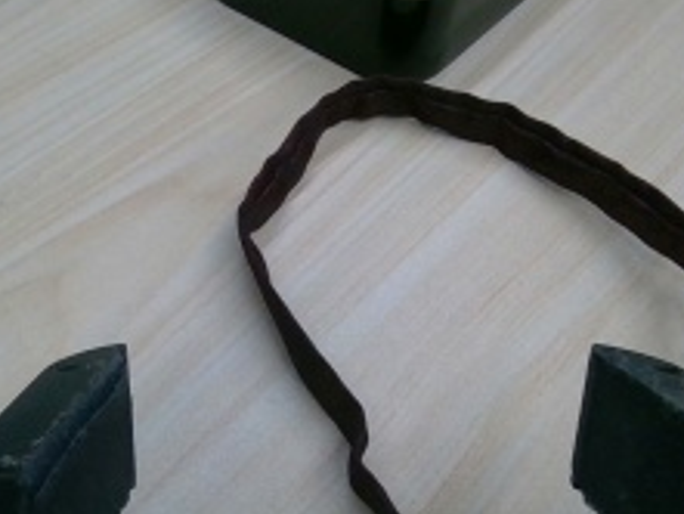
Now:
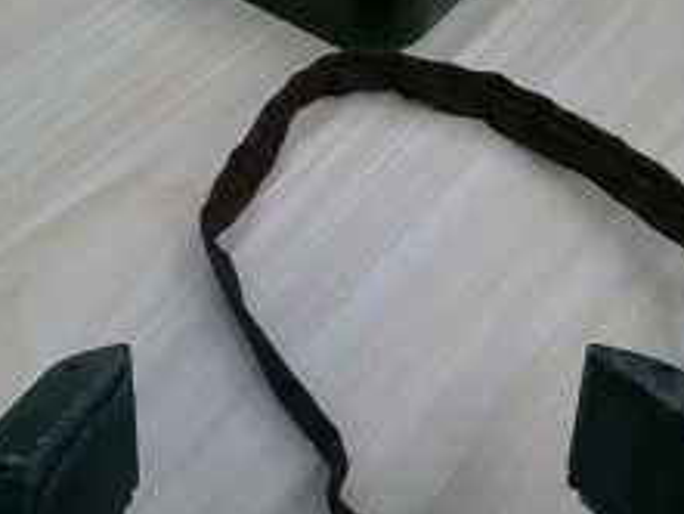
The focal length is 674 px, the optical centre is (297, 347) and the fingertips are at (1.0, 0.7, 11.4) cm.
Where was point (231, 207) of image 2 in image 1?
[263, 208]
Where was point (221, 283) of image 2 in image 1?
[254, 274]
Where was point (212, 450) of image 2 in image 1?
[239, 424]
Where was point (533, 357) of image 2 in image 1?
[538, 355]
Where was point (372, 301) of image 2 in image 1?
[391, 299]
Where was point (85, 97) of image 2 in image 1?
[129, 109]
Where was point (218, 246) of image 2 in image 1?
[252, 241]
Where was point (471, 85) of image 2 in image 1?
[485, 113]
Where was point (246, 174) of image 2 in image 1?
[278, 180]
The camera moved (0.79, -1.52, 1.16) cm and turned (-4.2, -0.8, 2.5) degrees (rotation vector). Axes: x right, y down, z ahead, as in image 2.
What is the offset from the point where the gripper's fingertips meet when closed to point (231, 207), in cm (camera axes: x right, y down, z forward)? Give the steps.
Match in image 1: (263, 208)
Lens distortion: small
Without the rotation = (263, 208) rotated by (4.2, 0.8, -2.5) degrees = (265, 157)
Parallax in y = 157 - 207 = -50 px
Pixels from centre = 157 - 347 = -190 px
Depth = (focal length * move down - pixels from centre * move ahead) / parallax = (674 * (-1.52) - (-190) * 1.16) / (-50) = (-1024.48 - (-220.4)) / (-50) = -804.08 / (-50) = 16.1 cm
Right of the camera = (x - centre x) * depth / focal length = (231 - 297) * 16.1 / 674 = -1.6 cm
Down from the camera = (y - centre y) * depth / focal length = (207 - 347) * 16.1 / 674 = -3.3 cm
Offset = (right, down, depth) - fingertips = (-1.6, -3.3, 16.1) - (1.0, 0.7, 11.4) = (-2.6, -4.0, 4.7) cm
Between the fingers? no
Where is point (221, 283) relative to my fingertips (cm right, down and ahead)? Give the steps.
Match in image 1: (254, 274)
Lens distortion: small
Without the rotation = (254, 274) rotated by (4.2, 0.8, -2.5) degrees = (259, 225)
Parallax in y = 225 - 283 = -58 px
Pixels from centre = 225 - 347 = -122 px
Depth = (focal length * move down - pixels from centre * move ahead) / parallax = (674 * (-1.52) - (-122) * 1.16) / (-58) = (-1024.48 - (-141.52)) / (-58) = -882.96 / (-58) = 15.2 cm
Right of the camera = (x - centre x) * depth / focal length = (221 - 297) * 15.2 / 674 = -1.7 cm
Down from the camera = (y - centre y) * depth / focal length = (283 - 347) * 15.2 / 674 = -1.4 cm
Offset = (right, down, depth) - fingertips = (-1.7, -1.4, 15.2) - (1.0, 0.7, 11.4) = (-2.7, -2.1, 3.8) cm
Between the fingers? no
